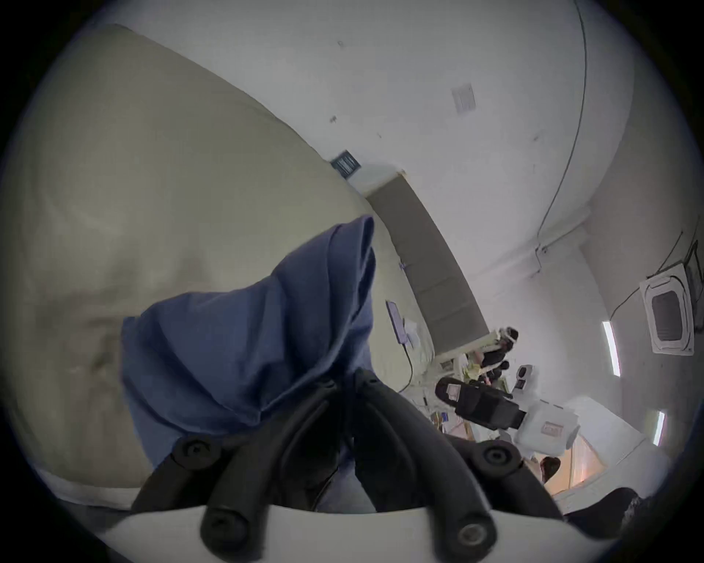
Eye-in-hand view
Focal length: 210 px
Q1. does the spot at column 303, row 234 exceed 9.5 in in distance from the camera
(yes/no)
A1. Yes

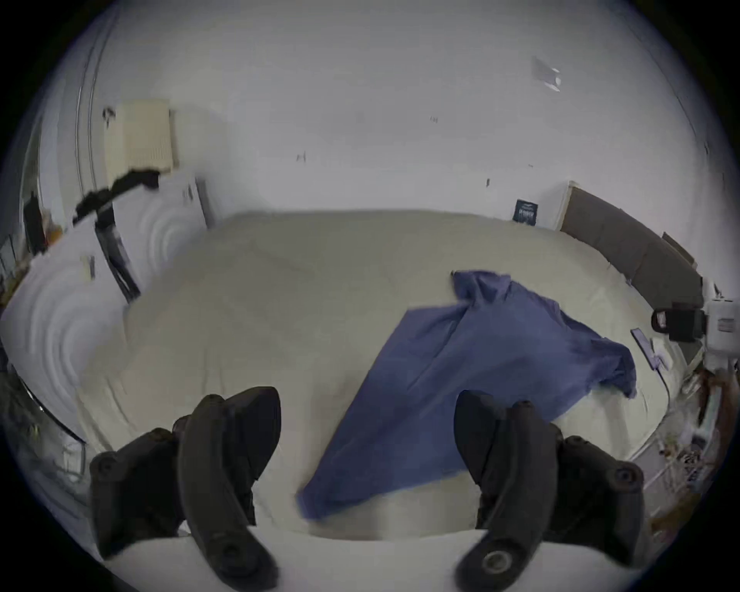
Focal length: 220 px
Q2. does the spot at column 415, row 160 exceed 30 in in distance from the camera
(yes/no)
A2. Yes

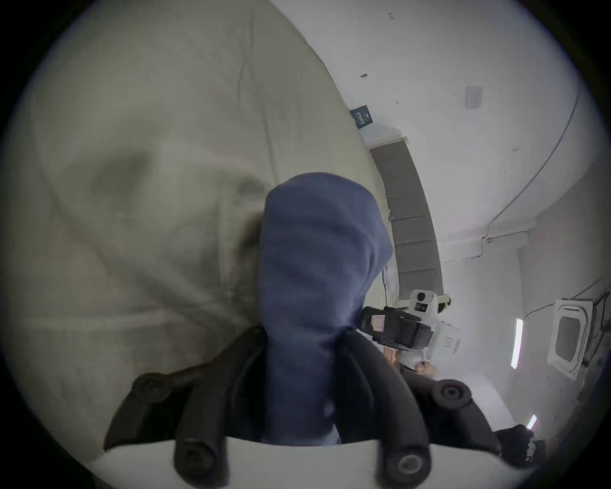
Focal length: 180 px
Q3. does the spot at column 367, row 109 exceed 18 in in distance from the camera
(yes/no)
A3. Yes

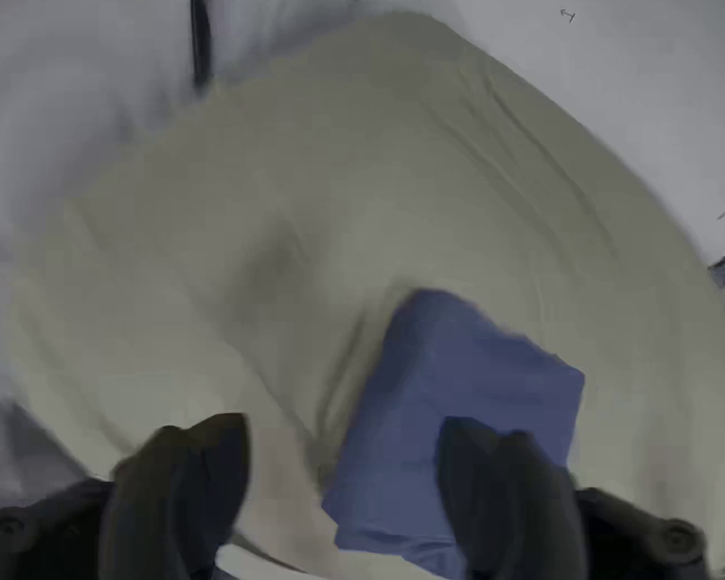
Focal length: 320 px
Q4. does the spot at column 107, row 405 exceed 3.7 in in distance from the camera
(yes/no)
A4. Yes

